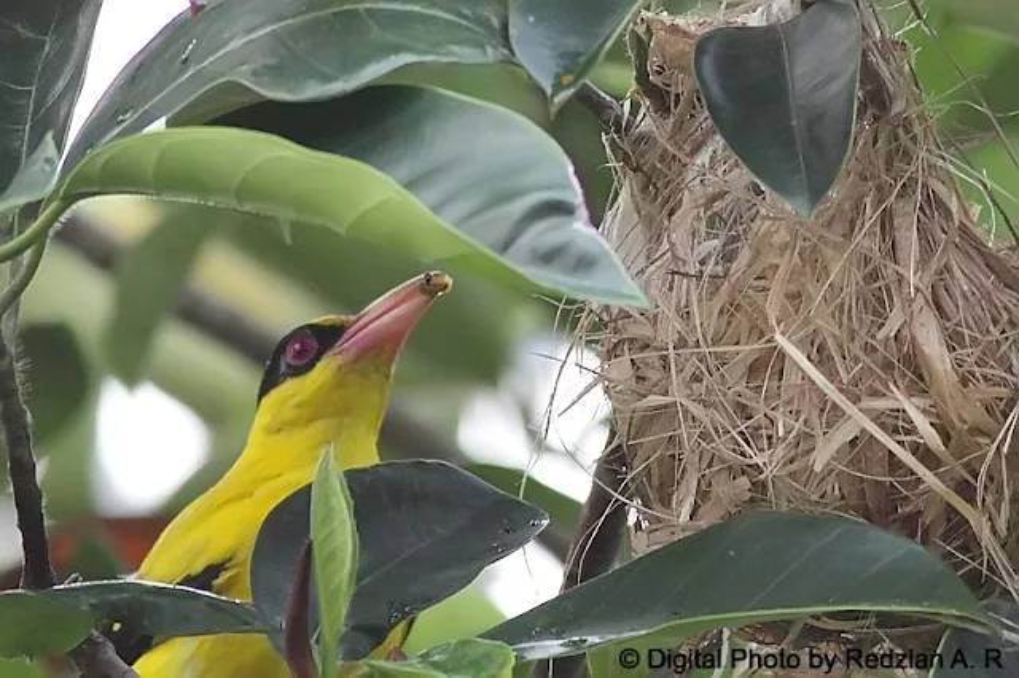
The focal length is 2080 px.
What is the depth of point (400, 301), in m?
0.702
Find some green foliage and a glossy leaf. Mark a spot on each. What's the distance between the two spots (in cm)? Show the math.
Green foliage: at (745, 583), depth ≈ 53.6 cm
Glossy leaf: at (349, 206), depth ≈ 44.8 cm
Difference across the image ≈ 13.2 cm
Depth difference = 53.6 − 44.8 = 8.8 cm
Straight-line distance = √(difference across the image² + depth difference²) = √(13.2² + 8.8²) = 15.9 cm
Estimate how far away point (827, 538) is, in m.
0.537
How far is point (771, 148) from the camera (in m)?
0.520
